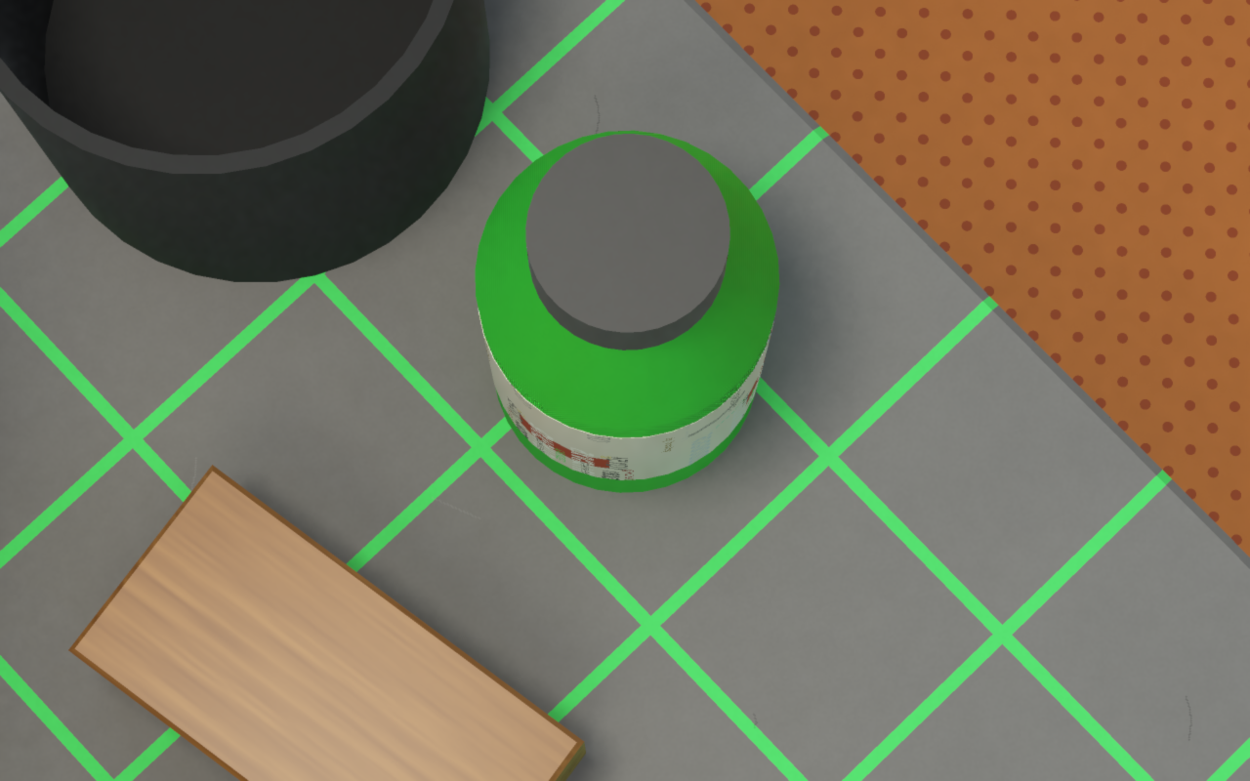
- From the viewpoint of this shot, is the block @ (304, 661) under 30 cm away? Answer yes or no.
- No.
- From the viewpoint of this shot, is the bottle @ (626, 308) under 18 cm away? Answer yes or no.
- No.
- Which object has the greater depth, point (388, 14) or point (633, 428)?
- Point (388, 14).
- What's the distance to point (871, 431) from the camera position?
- 52.4 cm.
